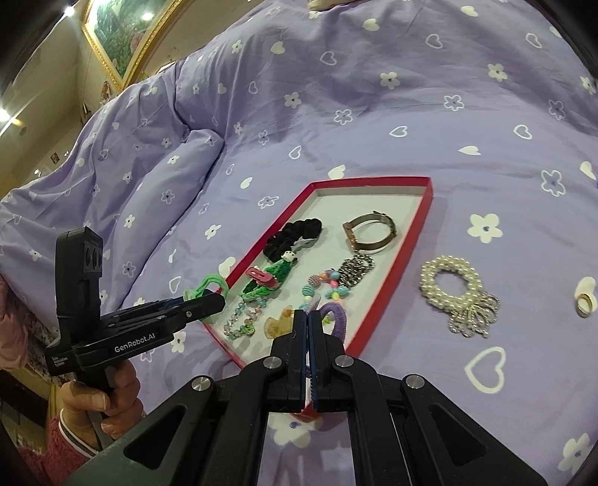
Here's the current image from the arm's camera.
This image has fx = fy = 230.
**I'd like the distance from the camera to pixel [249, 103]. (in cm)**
53.9 cm.

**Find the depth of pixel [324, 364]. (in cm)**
7.9 cm.

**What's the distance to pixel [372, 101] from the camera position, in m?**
0.395 m.

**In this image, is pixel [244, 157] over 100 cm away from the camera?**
No.

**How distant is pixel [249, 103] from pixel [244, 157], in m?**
0.168 m.

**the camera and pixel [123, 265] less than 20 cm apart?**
No.

